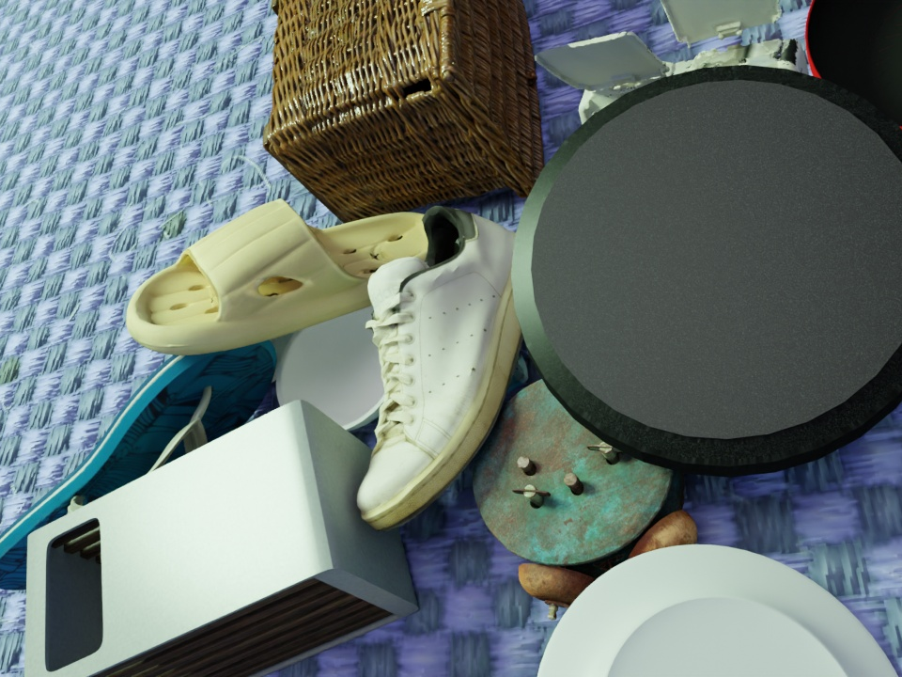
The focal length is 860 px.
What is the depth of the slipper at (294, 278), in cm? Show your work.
Edges: (125, 321), (421, 219)
Physical span across the view: about 22.8 cm
Span in the image = sqrt((421 - 125)^2 + (321 - 219)^2) = 313 px
Distance from the camera = focal length * physical span / span in the image = 860 * 22.8 / 313 = 62.6 cm
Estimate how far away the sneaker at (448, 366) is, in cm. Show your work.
Edges: (434, 206), (415, 514)
Physical span across the view: about 20.3 cm
Span in the image = sqrt((434 - 415)^2 + (514 - 206)^2) = 309 px
Distance from the camera = focal length * physical span / span in the image = 860 * 20.3 / 309 = 56.5 cm
